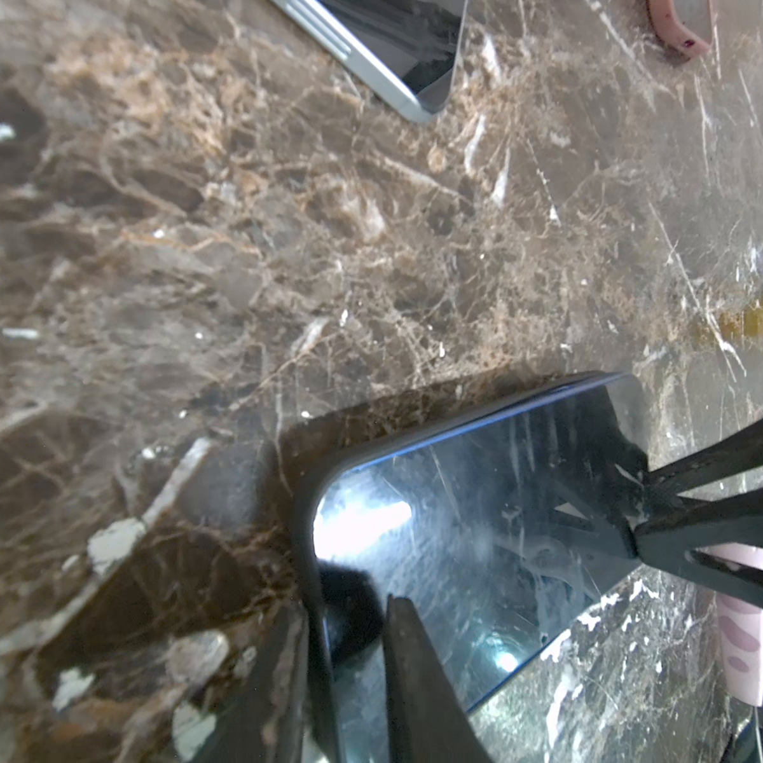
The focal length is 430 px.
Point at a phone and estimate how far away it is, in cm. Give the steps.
Location: (472, 515)
Endpoints: (433, 423), (513, 673)
Size in pixels = √((513 - 433)² + (673 - 423)²) = 262 px
Physical size ≈ 7.4 cm
Distance = focal length · physical size / size in pixels = 430 · 7.4 / 262 = 12.1 cm
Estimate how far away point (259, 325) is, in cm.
9.8
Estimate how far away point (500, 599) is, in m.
0.12
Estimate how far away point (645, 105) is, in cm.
23.1
